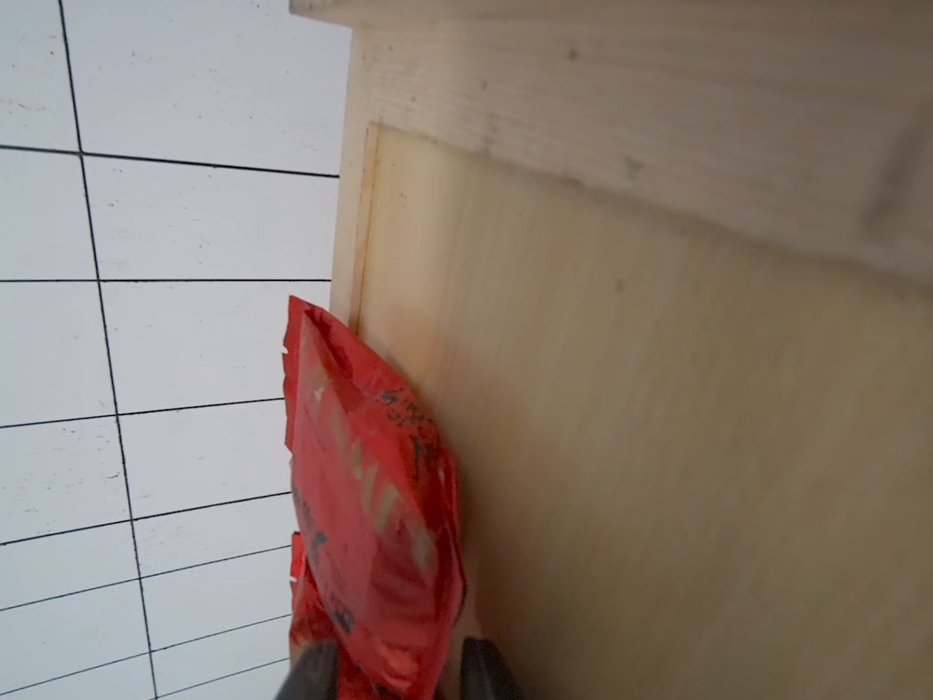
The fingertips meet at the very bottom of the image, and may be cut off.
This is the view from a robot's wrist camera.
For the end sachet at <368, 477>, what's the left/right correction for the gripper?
0.6 cm left, more or less.
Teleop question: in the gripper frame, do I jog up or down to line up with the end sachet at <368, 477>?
It's up.
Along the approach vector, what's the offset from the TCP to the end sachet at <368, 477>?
Estimated 1.5 cm.
